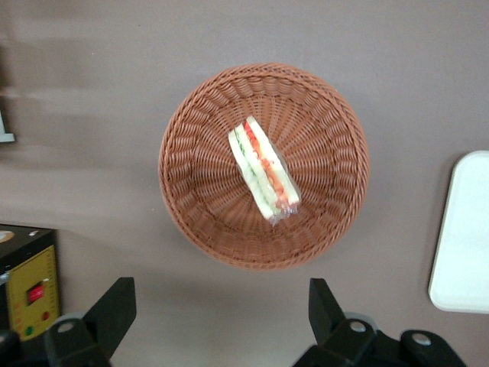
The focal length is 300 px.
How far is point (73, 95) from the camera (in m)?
0.457
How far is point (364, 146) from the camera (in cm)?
39.4
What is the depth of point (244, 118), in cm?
43.6
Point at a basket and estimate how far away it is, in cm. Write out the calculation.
Position in the image: (304, 116)
Opposite edges: (190, 240), (338, 92)
Apparent size = √((338 - 190)² + (240 - 92)²) = 209 px
Actual size ≈ 29.2 cm
Distance = focal length · actual size / apparent size = 300 · 29.2 / 209 = 41.9 cm
